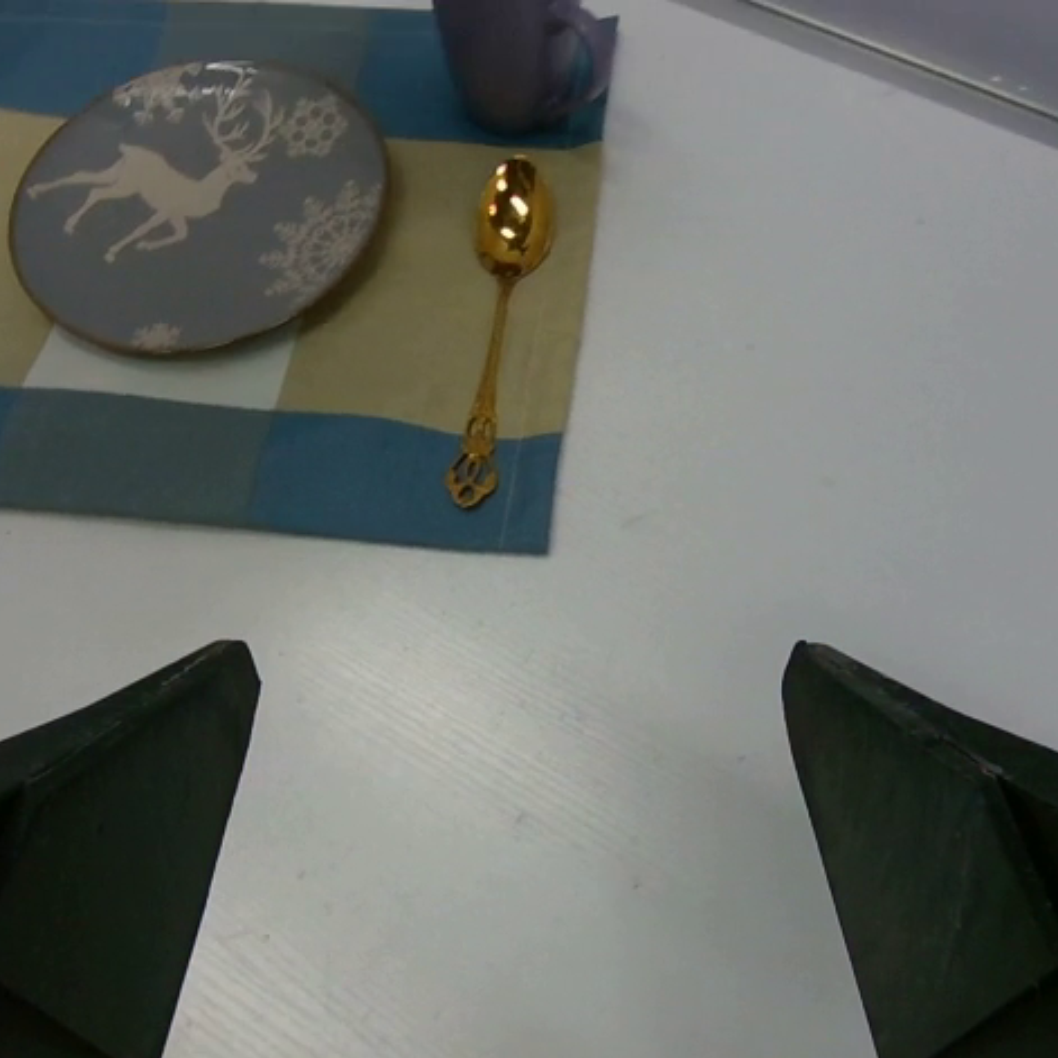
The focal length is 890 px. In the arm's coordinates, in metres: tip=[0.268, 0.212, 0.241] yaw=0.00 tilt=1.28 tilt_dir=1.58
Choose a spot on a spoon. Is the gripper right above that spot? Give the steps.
Spoon: pixel (499, 315)
Going straight down, the gripper lands at: (544, 821)
Error right in the picture ~ -0.019 m
Error up in the picture ~ 0.254 m
Picture right, in the arm's axes = (cos(yaw), sin(yaw)) = (cos(0.00), sin(0.00)) = (1.000, 0.000)
Picture up, in the arm's axes = (-sin(yaw), cos(yaw)) = (0.000, 1.000)
Move = error right * picture right + error up * picture up = -0.019 * (1.000, 0.000) + 0.254 * (0.000, 1.000) = (-0.019, 0.254) m
Target = tip + move = (0.268, 0.212) + (-0.019, 0.254) = (0.249, 0.466) m
Length of the move = sqrt((-0.019)**2 + 0.254**2) = 0.255 m
Lined up (within 0.02 m)? 0.255 >= 0.02, so no
